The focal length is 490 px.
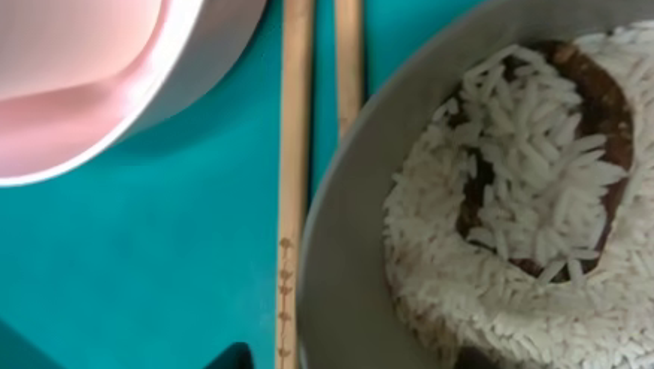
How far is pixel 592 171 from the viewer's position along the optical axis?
104mm

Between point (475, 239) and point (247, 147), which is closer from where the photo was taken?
point (475, 239)

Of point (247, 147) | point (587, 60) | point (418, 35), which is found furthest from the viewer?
point (247, 147)

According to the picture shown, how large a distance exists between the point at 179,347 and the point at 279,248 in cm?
5.5

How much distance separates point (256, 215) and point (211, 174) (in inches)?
0.72

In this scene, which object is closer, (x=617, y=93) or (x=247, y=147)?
(x=617, y=93)

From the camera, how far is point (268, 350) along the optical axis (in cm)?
15.0

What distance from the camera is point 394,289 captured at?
11.5 cm

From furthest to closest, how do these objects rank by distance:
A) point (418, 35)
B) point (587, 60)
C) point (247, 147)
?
point (247, 147), point (418, 35), point (587, 60)

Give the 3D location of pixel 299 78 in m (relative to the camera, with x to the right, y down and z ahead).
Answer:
(-0.007, -0.027, 0.127)

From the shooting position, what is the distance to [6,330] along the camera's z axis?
0.584ft

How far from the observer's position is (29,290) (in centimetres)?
17.5

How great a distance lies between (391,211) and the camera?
112 mm

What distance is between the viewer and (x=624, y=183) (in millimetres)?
104

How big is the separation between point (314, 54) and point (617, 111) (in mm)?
74

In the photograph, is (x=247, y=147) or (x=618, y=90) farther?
(x=247, y=147)

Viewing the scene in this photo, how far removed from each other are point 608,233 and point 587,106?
0.03 metres

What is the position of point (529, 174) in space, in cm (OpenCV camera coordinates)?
(4.5, -0.2, 10.6)

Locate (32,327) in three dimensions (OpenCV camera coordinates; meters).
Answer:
(-0.106, 0.052, 0.177)

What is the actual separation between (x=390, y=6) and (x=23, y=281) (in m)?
0.16

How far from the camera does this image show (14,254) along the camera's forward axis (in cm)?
17.4

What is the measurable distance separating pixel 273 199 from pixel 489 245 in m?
0.06

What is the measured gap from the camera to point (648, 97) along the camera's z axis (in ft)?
0.32
